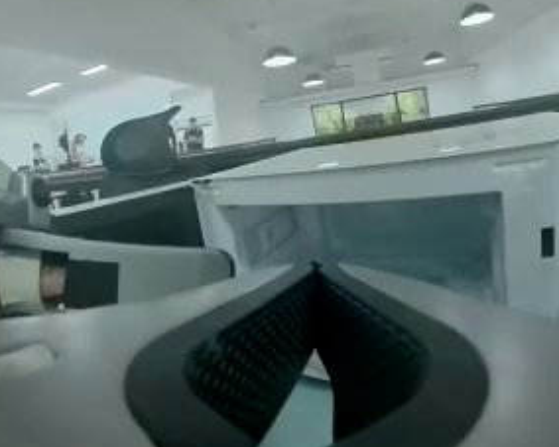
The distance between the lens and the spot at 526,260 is 183 mm.
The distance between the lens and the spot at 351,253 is 554 mm.
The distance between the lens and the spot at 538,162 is 155 mm.
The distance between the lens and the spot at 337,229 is 556 mm.
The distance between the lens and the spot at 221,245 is 346 mm.
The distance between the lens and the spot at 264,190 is 284 mm.
